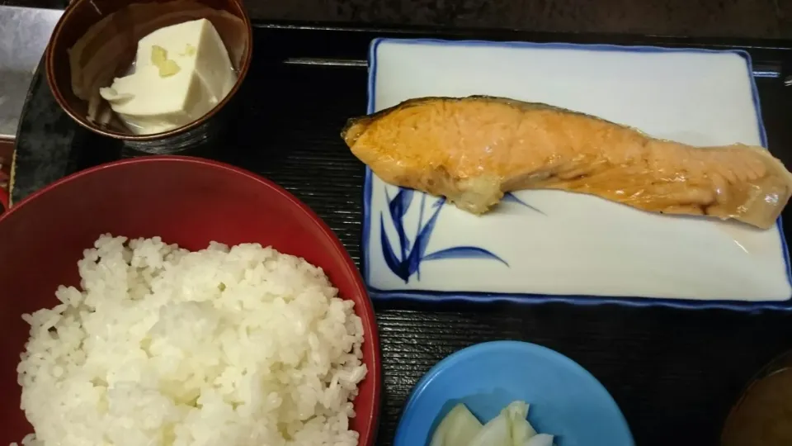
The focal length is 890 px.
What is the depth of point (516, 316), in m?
0.400
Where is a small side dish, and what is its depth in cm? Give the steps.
Pixel: (173, 78)
Endpoints: (120, 118), (221, 42)
Apparent size = sqrt((221 - 120)**2 + (118 - 42)**2) = 126 px
Physical size ~ 5.8 cm
Distance from the camera = focal length * physical size / apparent size = 890 * 5.8 / 126 = 41.0 cm
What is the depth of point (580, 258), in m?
0.406
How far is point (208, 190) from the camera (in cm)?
34.7
